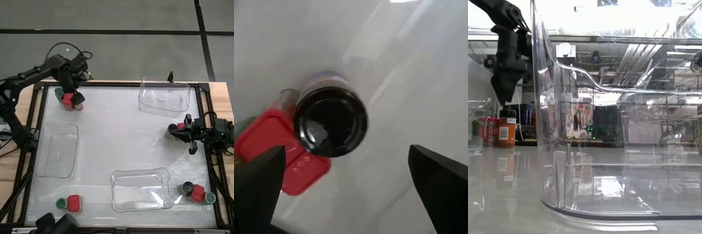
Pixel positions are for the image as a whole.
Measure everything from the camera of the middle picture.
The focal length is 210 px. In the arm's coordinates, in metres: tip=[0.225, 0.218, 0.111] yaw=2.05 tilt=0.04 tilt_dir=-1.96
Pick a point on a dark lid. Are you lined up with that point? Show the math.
Dark lid: pixel (332, 123)
Where the gripper would land: (347, 133)
Error right in the picture: about -0.009 m
Error up in the picture: about 0.006 m
Picture right, in the arm's axes = (cos(yaw), sin(yaw)) = (cos(2.05), sin(2.05)) = (-0.461, 0.887)
Picture up, in the arm's axes = (-sin(yaw), cos(yaw)) = (-0.887, -0.461)
Move = error right * picture right + error up * picture up = -0.009 * (-0.461, 0.887) + 0.006 * (-0.887, -0.461) = (-0.001, -0.011) m
Goal = tip + move = (0.225, 0.218) + (-0.001, -0.011) = (0.224, 0.207) m
Length of the move = sqrt((-0.001)^2 + (-0.011)^2) = 0.011 m
Lined up (within 0.02 m)? 0.011 < 0.02, so yes
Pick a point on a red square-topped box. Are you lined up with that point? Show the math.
Red square-topped box: pixel (265, 135)
Where the gripper would land: (347, 133)
Error right in the picture: about -0.056 m
Error up in the picture: about -0.004 m
Picture right, in the arm's axes = (cos(yaw), sin(yaw)) = (cos(2.05), sin(2.05)) = (-0.461, 0.887)
Picture up, in the arm's axes = (-sin(yaw), cos(yaw)) = (-0.887, -0.461)
Move = error right * picture right + error up * picture up = -0.056 * (-0.461, 0.887) + (-0.004) * (-0.887, -0.461) = (0.029, -0.048) m
Goal = tip + move = (0.225, 0.218) + (0.029, -0.048) = (0.254, 0.170) m
Length of the move = sqrt(0.029^2 + (-0.048)^2) = 0.056 m
Lined up (within 0.02 m)? 0.056 >= 0.02, so no
